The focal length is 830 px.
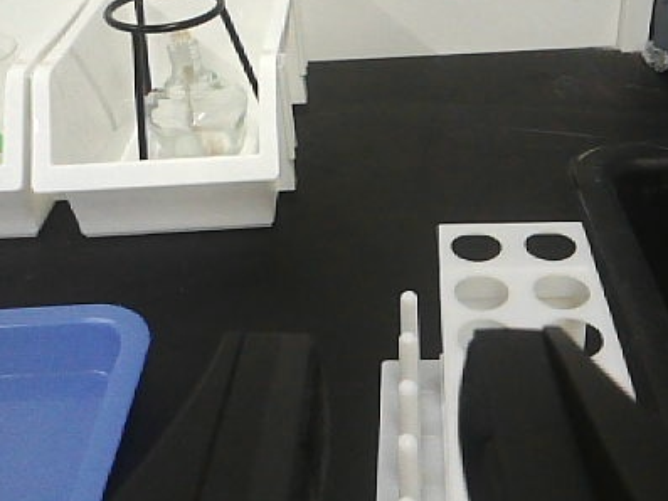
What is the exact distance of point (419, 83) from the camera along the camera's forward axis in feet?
2.379

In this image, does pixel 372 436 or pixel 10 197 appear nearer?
pixel 372 436

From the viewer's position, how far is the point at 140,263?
0.556m

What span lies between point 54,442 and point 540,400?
387mm

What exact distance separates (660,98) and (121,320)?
459mm

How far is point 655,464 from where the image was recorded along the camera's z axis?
8.0 cm

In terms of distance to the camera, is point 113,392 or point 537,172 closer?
point 113,392

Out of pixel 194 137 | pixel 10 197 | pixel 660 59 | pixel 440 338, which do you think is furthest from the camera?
pixel 660 59

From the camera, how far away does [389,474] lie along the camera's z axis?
40.1 cm

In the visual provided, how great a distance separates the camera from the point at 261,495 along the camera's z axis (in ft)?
0.278

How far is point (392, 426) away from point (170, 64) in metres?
0.316

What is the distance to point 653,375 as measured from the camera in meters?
0.438

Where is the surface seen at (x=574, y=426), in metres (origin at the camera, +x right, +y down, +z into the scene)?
(0.026, 0.019, 0.092)

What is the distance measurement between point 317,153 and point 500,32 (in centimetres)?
23.6

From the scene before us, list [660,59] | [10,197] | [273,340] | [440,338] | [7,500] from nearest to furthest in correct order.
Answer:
[273,340]
[7,500]
[440,338]
[10,197]
[660,59]

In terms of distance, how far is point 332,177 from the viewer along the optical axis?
0.616 metres

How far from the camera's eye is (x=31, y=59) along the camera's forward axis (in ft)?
1.818

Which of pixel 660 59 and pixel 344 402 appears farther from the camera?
pixel 660 59

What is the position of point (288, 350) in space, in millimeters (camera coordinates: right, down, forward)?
(-6, 13, 110)

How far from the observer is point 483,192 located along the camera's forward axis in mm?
582

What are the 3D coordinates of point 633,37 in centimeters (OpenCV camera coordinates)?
(27.2, -19.3, 73.4)

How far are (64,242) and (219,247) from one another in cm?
10.7

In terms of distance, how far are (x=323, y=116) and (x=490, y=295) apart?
0.368 m
